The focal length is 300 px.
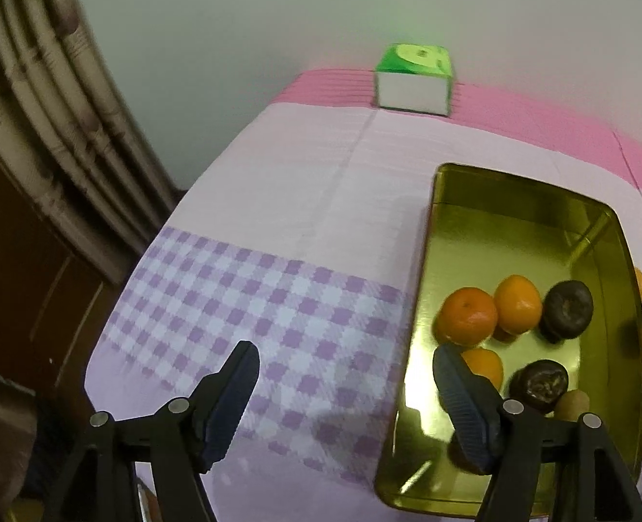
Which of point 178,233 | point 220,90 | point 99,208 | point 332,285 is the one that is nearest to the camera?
point 332,285

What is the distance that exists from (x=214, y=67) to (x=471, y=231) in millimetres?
625

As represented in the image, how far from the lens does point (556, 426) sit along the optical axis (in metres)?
0.06

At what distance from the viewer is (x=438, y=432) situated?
0.15 metres

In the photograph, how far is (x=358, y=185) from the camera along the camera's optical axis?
0.28 meters

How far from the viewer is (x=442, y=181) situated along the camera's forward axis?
8.72 inches

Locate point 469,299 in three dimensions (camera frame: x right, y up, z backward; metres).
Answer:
(0.092, -0.024, -0.168)

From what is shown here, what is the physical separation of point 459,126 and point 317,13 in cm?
31.1

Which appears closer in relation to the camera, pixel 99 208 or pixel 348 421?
pixel 348 421

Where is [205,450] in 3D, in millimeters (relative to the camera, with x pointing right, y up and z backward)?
(-32, -50, -63)

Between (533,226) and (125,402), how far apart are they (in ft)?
1.29

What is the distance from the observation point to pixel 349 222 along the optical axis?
0.826 ft

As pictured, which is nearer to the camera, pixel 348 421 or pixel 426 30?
pixel 348 421

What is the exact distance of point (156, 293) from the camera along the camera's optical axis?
248 millimetres

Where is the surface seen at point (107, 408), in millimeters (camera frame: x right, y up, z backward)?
(-195, -130, -192)

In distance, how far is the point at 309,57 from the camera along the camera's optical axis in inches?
17.89

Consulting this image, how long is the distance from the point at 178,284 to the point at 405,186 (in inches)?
8.99

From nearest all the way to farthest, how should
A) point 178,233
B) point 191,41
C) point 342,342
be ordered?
point 342,342
point 178,233
point 191,41

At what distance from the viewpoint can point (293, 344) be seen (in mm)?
203

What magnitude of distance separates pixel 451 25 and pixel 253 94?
1.403ft

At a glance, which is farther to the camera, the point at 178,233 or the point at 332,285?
the point at 178,233

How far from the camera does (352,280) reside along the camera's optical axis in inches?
8.73

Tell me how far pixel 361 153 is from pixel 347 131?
49 millimetres
